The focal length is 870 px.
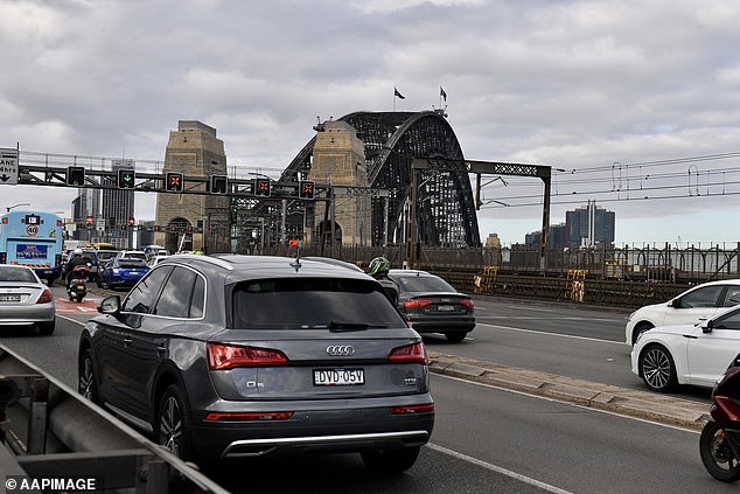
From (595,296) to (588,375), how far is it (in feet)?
83.7

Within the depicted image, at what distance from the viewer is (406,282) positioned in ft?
66.0

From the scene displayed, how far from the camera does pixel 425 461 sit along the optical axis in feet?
24.9

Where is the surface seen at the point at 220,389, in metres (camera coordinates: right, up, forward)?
(-1.01, -0.96, 5.86)

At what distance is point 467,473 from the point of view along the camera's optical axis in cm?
717

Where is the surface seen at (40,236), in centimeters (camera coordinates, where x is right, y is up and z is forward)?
(-1683, 54, 4444)

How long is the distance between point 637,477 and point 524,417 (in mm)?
2747

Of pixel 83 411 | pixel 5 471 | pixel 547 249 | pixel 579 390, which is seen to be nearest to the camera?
pixel 5 471

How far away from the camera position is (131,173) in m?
57.5

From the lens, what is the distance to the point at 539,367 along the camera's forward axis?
15.1 meters

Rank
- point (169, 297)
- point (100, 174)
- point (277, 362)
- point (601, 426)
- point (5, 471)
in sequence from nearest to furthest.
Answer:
point (5, 471) → point (277, 362) → point (169, 297) → point (601, 426) → point (100, 174)

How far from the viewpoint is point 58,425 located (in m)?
5.11

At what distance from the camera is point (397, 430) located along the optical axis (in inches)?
245

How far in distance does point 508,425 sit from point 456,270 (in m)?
48.9

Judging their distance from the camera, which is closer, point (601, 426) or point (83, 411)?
point (83, 411)

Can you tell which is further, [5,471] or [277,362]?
[277,362]

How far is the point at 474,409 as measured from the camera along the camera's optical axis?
1048 centimetres

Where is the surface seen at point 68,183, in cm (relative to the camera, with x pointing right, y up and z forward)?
(-1967, 411, 5675)

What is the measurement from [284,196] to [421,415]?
188 ft

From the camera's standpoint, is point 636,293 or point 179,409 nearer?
point 179,409

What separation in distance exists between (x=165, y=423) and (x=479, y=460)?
2828 millimetres

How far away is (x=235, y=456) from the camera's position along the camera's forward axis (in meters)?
5.88

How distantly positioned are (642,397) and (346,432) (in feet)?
20.4
